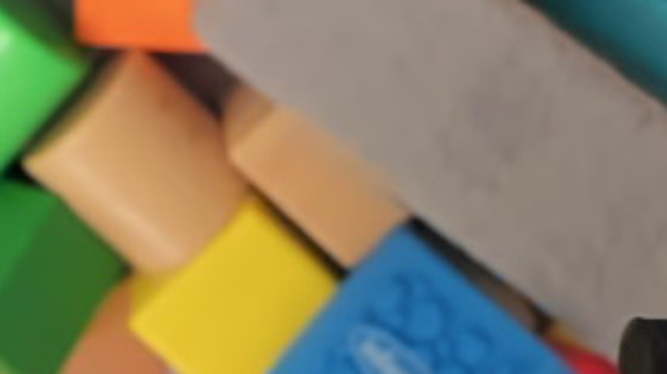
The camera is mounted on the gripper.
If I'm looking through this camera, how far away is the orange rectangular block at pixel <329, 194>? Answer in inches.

11 in.

